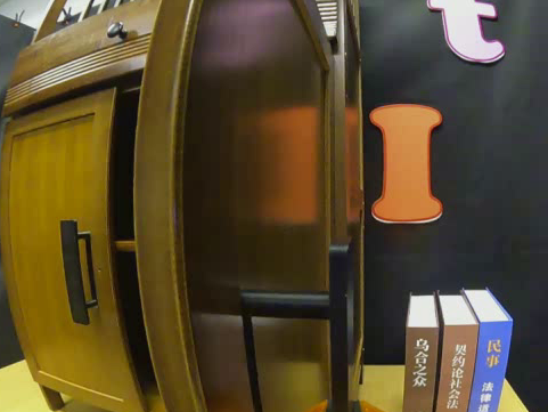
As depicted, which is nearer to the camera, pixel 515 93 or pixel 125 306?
pixel 125 306

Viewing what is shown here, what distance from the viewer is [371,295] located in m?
0.806

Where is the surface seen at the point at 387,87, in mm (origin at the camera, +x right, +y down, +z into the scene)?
(263, -330, 809)

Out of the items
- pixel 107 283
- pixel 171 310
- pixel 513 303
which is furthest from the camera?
pixel 513 303

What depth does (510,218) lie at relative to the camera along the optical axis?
28.39 inches

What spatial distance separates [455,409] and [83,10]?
109.6 cm

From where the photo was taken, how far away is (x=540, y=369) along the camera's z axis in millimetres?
669

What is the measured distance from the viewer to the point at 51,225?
0.470 m

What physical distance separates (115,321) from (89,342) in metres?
0.084

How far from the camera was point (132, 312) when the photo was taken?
474mm

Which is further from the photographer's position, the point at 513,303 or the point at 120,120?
the point at 513,303

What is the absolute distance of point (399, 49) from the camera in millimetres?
804

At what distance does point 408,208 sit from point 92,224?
0.643 m

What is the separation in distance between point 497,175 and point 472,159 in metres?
0.075

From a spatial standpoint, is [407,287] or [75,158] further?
[407,287]

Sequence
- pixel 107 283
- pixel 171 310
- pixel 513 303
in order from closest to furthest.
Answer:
1. pixel 171 310
2. pixel 107 283
3. pixel 513 303

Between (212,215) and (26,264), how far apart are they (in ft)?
1.757

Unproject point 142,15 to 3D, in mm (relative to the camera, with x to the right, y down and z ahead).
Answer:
(-196, -305, 430)

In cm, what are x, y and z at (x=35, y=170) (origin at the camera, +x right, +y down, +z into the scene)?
(-37.8, -7.0, 48.5)

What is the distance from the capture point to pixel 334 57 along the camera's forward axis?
0.356 meters

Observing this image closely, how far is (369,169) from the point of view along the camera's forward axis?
31.83 inches

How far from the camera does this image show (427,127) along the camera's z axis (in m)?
0.778

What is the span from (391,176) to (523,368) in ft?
2.176
